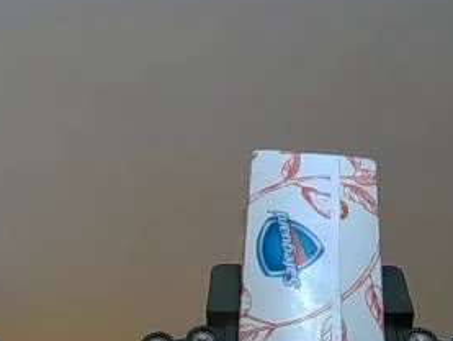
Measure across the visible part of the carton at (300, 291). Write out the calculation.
Real span ≈ 3.3 cm
Endpoints: (244, 287), (381, 298)
Apparent span = √((381 - 244)² + (298 - 287)²) = 137 px
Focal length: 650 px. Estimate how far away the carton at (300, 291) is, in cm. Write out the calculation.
Distance from the camera = focal length × real span / apparent span = 650 × 3.3 / 137 = 15.7 cm
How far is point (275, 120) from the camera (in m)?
0.348
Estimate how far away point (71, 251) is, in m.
0.382
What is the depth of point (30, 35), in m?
0.332
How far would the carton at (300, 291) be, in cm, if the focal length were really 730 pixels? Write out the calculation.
Distance from the camera = focal length × real span / apparent span = 730 × 3.3 / 137 = 17.6 cm
